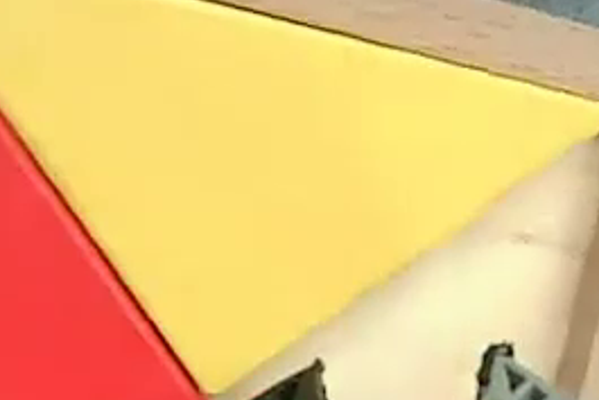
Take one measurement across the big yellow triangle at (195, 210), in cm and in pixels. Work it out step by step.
Actual span ≈ 4.2 cm
Edge pixels: (163, 336), (246, 12)
Span in the image = √((246 − 163)² + (336 − 12)²) = 334 px
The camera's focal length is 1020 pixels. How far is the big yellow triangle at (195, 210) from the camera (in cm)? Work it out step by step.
Depth = focal length × actual span / span in the image = 1020 × 4.2 / 334 = 12.8 cm
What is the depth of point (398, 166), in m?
0.136
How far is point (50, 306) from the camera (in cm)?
12.5
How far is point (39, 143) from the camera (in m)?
0.122
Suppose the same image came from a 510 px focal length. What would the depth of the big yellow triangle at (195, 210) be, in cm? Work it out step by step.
Depth = focal length × actual span / span in the image = 510 × 4.2 / 334 = 6.4 cm
